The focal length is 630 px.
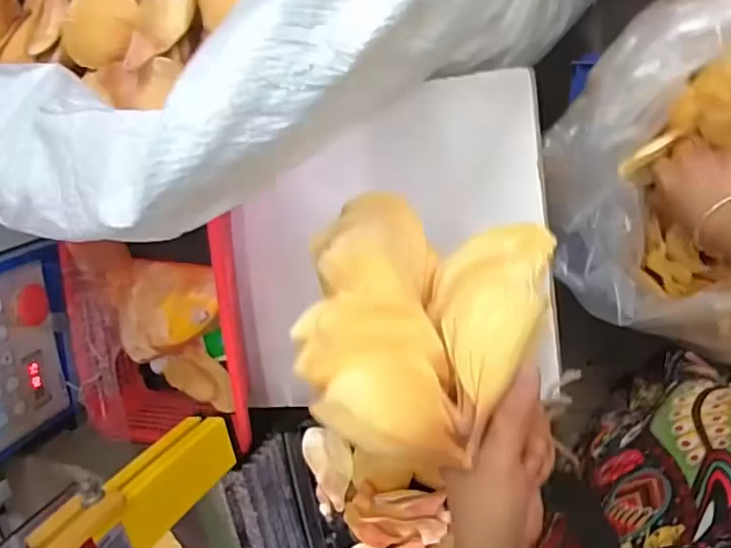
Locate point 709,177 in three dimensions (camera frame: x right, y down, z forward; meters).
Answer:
(0.281, -0.090, 0.468)

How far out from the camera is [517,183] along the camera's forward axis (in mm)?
479

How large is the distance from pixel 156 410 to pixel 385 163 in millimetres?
367

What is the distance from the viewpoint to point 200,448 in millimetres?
328

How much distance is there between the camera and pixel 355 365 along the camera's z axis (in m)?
0.296

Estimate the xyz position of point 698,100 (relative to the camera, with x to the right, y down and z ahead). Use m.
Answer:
(0.286, -0.169, 0.497)

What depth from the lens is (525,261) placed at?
1.119 feet

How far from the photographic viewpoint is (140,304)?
604 mm

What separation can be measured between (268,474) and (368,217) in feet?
1.007

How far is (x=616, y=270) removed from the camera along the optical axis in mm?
515

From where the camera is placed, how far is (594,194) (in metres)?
0.515

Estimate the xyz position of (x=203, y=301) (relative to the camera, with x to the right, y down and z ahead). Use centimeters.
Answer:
(-15.4, 2.0, 57.7)

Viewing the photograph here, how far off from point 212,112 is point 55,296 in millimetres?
508

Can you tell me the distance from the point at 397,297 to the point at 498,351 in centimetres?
6.0

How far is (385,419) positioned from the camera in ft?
0.989

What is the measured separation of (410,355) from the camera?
312 mm
